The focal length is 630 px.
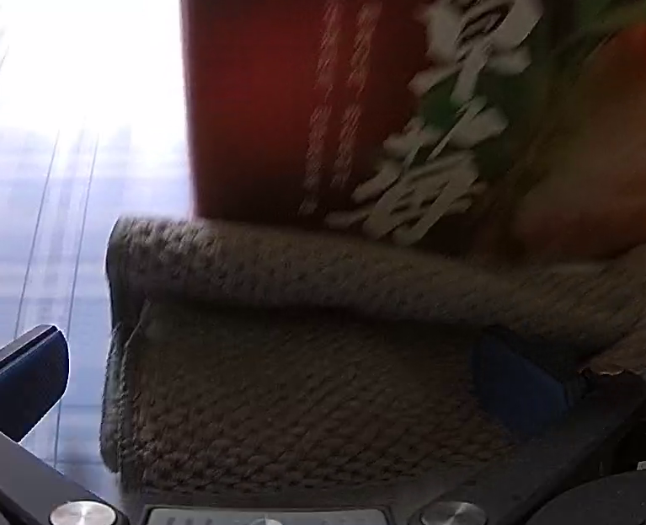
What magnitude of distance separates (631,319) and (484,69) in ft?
0.283

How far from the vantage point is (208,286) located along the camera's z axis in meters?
0.139

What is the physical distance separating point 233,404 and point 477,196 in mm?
84

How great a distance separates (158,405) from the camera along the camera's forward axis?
0.449ft

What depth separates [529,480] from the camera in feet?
0.237

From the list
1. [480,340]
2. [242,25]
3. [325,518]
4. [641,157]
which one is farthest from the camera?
[641,157]

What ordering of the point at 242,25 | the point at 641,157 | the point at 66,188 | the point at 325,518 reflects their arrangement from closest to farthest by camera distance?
the point at 325,518
the point at 242,25
the point at 641,157
the point at 66,188

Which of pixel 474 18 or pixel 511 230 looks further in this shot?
pixel 511 230

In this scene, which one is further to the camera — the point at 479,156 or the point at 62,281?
the point at 62,281

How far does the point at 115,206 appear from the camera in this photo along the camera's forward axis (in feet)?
0.671

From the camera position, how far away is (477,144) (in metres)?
0.150

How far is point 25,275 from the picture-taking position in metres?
0.182

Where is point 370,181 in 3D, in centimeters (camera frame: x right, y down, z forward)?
(1.2, -2.0, 15.5)

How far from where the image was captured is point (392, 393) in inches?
5.92

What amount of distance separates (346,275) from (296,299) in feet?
0.042

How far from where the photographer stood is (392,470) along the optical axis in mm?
149

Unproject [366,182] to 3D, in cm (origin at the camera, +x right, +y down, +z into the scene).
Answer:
(1.1, -2.0, 15.4)

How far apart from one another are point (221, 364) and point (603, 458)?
0.090m

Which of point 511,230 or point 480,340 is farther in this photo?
point 511,230

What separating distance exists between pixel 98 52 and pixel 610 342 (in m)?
0.234

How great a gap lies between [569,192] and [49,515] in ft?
0.521

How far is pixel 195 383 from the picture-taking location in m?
0.141

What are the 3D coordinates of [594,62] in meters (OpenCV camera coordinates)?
(0.066, -0.046, 0.135)
